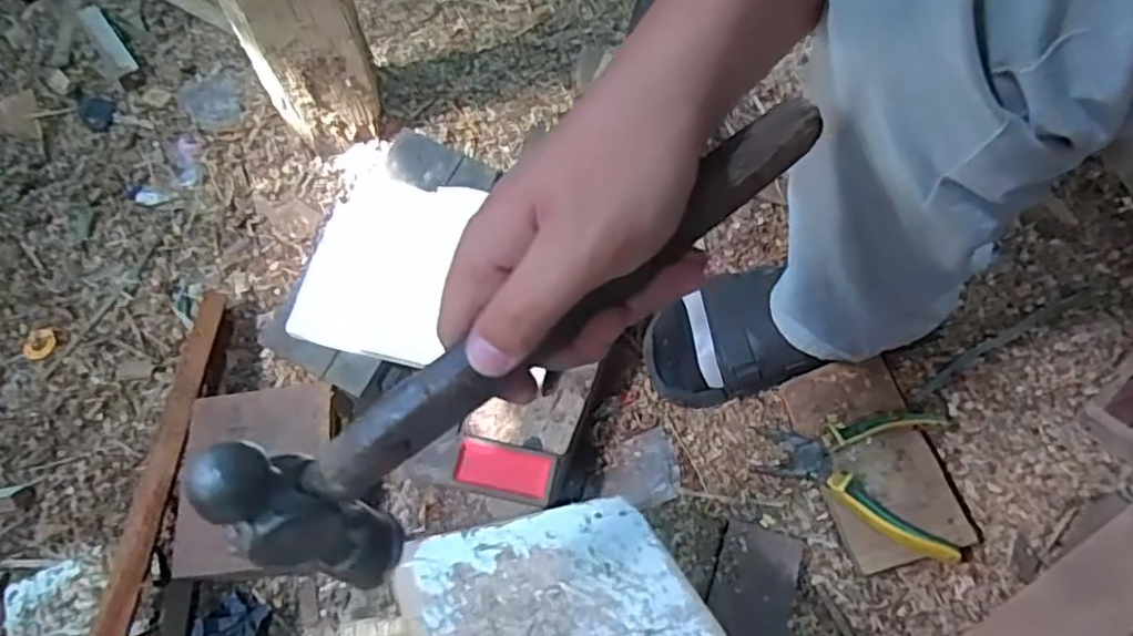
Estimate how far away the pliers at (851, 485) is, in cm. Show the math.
Edges: (767, 465), (960, 562)
Physical size across the line of sight ≈ 18.3 cm
Size in the image = sqrt((960 - 767)^2 + (562 - 465)^2) = 216 px
Focal length ≈ 690 px
Depth = focal length * physical size / size in the image = 690 * 18.3 / 216 = 58.5 cm
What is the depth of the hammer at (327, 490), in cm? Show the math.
Edges: (191, 508), (820, 125)
Physical size across the line of sight ≈ 29.6 cm
Size in the image = sqrt((820 - 191)^2 + (508 - 125)^2) = 736 px
Depth = focal length * physical size / size in the image = 690 * 29.6 / 736 = 27.8 cm
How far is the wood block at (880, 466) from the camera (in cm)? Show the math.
Edges: (834, 364), (918, 560)
Physical size across the line of sight ≈ 18.3 cm
Size in the image = sqrt((918 - 834)^2 + (560 - 364)^2) = 213 px
Depth = focal length * physical size / size in the image = 690 * 18.3 / 213 = 59.3 cm
